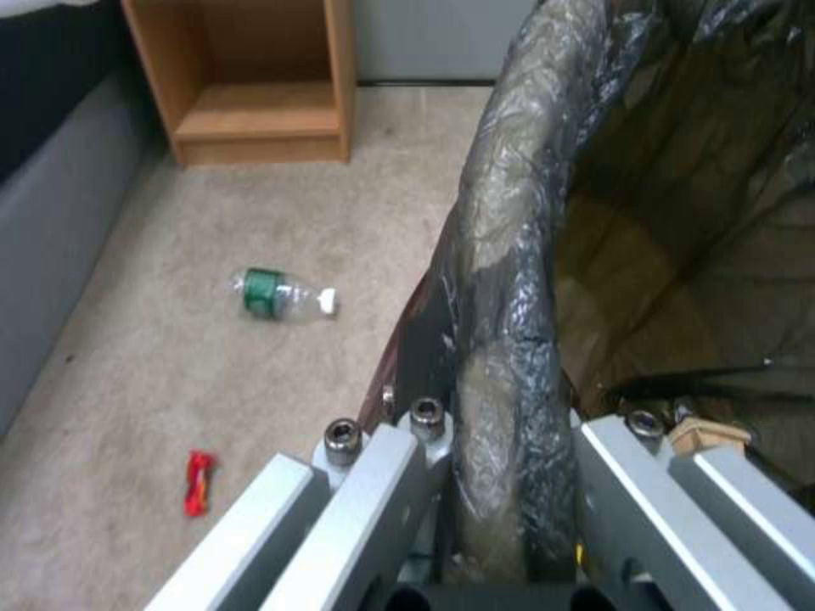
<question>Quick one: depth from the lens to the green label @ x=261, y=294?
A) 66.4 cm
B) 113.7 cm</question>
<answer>A) 66.4 cm</answer>
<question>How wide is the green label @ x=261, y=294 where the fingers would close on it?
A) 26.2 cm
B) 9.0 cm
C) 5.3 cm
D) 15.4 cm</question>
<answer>C) 5.3 cm</answer>
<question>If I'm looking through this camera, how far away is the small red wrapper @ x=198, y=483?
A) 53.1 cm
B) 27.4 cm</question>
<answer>A) 53.1 cm</answer>
